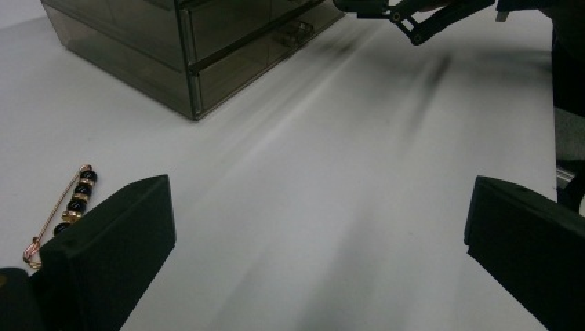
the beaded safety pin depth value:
15.0 centimetres
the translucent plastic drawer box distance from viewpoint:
16.0 centimetres
